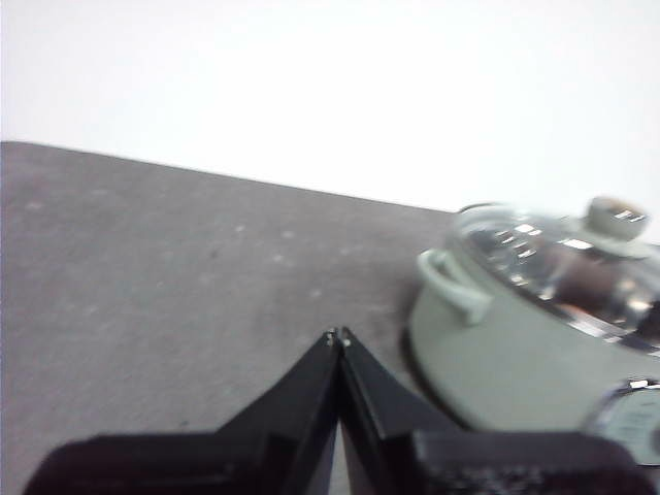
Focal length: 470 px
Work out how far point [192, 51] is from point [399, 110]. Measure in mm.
338 mm
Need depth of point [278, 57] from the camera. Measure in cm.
71.9 cm
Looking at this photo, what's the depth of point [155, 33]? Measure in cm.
67.5 cm
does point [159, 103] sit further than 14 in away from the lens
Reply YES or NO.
YES
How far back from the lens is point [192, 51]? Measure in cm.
69.6 cm
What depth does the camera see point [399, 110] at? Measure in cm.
78.8 cm
